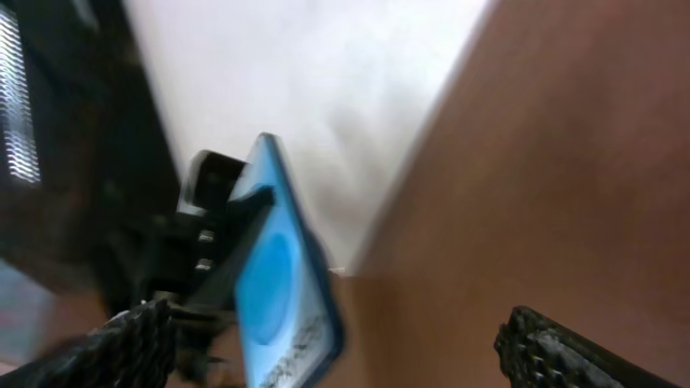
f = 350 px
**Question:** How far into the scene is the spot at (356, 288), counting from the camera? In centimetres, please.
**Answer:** I'd estimate 87.2 cm.

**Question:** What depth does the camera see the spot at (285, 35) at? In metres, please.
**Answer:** It's 0.403 m away.

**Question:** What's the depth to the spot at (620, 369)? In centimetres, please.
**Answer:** I'd estimate 6.0 cm.

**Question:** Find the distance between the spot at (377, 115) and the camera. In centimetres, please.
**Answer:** 53.2 cm from the camera.

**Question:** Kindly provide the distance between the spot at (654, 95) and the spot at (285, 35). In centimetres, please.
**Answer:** Somewhere around 34.4 cm.

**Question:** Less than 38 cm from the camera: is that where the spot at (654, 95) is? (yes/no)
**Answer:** yes

